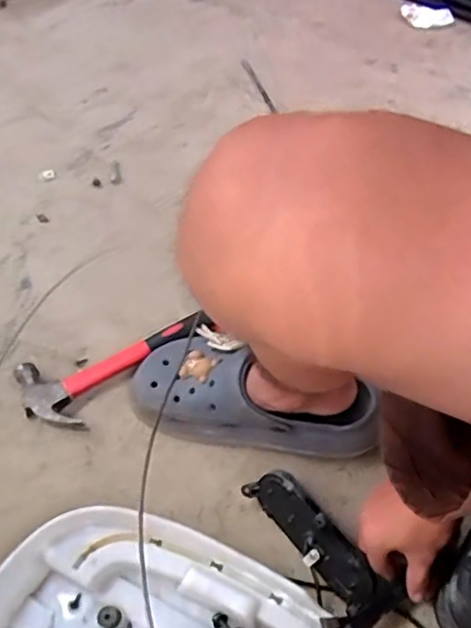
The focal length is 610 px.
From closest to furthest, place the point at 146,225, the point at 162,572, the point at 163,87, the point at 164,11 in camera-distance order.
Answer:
the point at 162,572 < the point at 146,225 < the point at 163,87 < the point at 164,11

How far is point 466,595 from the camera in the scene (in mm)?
467

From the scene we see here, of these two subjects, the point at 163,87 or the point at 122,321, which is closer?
the point at 122,321

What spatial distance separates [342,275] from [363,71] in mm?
906

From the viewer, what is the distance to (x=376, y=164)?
20.6 cm

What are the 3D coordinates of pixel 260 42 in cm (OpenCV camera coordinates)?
(4.5, -43.1, 103.9)

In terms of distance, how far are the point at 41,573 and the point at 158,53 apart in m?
0.78

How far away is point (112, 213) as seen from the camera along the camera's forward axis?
2.771ft

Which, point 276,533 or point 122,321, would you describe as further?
point 122,321

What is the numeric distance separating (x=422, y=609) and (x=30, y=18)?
103.6 centimetres

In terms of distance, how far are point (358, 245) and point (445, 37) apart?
3.207 ft

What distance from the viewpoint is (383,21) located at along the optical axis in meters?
1.04

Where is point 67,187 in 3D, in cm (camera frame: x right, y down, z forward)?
(-21.9, -16.4, 87.5)

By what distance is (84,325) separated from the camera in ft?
2.48

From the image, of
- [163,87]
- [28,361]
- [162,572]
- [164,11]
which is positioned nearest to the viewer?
[162,572]

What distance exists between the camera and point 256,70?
1008 millimetres

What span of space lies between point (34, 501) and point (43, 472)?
0.03m

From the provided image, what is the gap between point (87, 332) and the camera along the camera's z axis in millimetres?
750

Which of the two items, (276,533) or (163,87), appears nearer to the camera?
(276,533)

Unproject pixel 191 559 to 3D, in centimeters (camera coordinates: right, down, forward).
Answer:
(-4.1, 23.3, 56.7)

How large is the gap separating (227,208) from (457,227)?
0.08 meters

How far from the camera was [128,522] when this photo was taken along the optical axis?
586 millimetres

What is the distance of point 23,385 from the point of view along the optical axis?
0.69 m
